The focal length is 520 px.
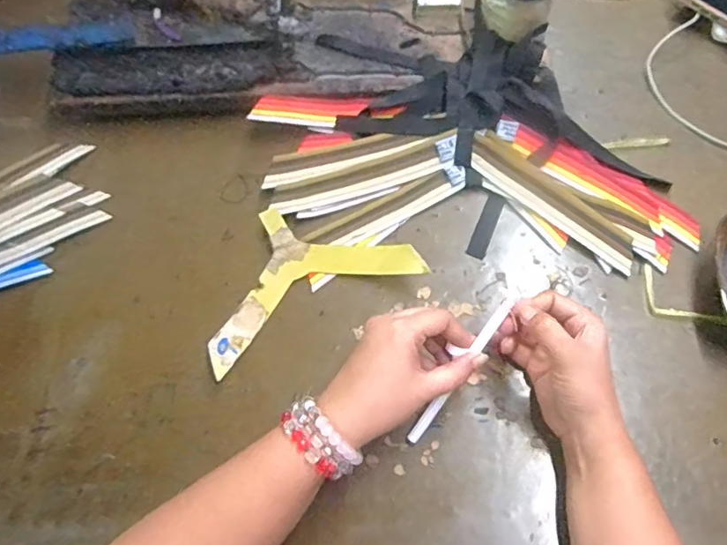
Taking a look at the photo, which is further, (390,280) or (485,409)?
(390,280)

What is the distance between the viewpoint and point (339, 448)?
1.103 ft

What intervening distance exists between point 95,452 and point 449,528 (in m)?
0.283

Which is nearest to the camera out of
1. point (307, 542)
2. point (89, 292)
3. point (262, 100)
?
point (307, 542)

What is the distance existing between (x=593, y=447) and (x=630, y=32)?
504mm

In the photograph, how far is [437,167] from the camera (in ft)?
1.700

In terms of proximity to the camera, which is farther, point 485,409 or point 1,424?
point 1,424

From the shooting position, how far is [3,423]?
0.459m

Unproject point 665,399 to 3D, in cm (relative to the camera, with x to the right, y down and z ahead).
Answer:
(24.8, 10.4, 39.1)

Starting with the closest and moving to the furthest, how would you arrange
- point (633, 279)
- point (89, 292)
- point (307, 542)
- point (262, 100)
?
point (307, 542) < point (633, 279) < point (89, 292) < point (262, 100)

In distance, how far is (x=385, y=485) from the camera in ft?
1.270

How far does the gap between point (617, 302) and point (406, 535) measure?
0.862 feet

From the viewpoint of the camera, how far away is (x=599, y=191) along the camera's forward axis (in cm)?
48.1

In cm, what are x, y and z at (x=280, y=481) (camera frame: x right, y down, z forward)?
(-5.0, 13.2, 33.2)

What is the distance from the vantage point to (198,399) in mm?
443

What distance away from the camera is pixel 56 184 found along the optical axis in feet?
1.880

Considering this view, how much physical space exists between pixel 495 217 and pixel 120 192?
0.377m

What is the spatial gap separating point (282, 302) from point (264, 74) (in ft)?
0.812

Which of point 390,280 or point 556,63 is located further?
point 556,63

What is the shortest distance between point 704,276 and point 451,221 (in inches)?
9.38

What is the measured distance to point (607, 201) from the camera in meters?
0.474

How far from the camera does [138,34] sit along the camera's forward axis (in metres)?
0.586

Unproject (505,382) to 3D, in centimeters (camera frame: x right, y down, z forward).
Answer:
(11.8, 9.1, 41.4)
